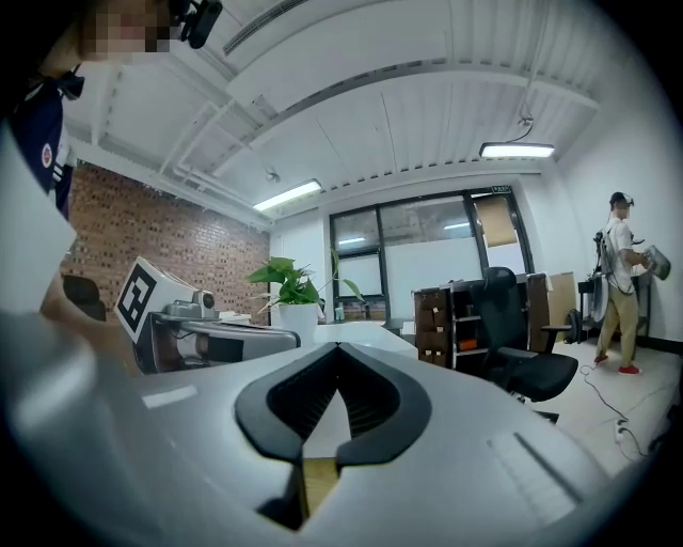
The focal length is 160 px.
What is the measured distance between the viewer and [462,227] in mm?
2283

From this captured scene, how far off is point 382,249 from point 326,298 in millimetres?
1301

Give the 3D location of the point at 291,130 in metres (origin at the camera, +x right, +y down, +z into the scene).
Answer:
(-0.577, -1.610, 1.497)

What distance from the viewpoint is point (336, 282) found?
3.004m

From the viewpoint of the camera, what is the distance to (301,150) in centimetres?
181.9

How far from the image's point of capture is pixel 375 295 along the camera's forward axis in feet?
8.691

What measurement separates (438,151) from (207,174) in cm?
331.0

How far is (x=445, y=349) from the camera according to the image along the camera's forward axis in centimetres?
113.9

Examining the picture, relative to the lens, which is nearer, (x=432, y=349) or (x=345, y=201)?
(x=432, y=349)

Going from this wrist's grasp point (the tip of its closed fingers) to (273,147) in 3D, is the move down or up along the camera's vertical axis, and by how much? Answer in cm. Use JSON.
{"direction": "up", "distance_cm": 161.1}

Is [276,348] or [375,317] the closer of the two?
[276,348]

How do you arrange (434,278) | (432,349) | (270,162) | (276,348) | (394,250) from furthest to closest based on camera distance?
(394,250) > (434,278) > (270,162) > (432,349) > (276,348)

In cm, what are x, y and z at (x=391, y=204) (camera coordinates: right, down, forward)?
(91.8, -118.3, 278.3)

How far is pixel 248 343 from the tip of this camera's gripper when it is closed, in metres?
0.072

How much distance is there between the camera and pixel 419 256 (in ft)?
8.215

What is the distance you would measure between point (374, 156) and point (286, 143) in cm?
120.5

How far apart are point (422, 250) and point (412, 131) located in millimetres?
1753

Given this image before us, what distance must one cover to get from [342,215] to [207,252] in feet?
8.163

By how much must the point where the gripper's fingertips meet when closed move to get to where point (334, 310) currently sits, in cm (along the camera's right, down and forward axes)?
(-11.6, 70.7, 277.4)

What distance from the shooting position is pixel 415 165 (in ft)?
7.012

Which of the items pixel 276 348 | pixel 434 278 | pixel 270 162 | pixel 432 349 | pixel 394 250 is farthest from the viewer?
pixel 394 250

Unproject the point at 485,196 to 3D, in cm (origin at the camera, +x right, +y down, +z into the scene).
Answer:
(250.9, -126.9, 211.1)

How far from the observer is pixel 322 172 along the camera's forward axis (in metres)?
2.303

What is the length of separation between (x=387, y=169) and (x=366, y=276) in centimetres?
181.7

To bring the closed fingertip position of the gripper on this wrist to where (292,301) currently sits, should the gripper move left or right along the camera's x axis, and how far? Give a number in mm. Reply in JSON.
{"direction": "left", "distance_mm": 102}

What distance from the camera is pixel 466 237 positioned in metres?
2.237

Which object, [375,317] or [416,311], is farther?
[375,317]
